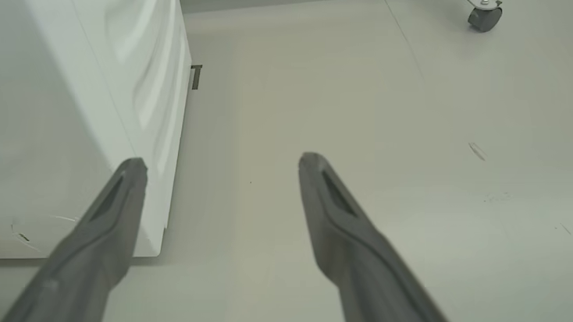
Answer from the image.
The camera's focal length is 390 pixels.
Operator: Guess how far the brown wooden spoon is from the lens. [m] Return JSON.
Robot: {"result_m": null}
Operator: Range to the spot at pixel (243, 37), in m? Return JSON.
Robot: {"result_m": 0.811}
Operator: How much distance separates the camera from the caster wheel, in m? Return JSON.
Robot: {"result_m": 0.783}
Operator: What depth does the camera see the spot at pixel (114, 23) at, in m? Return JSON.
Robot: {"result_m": 0.317}
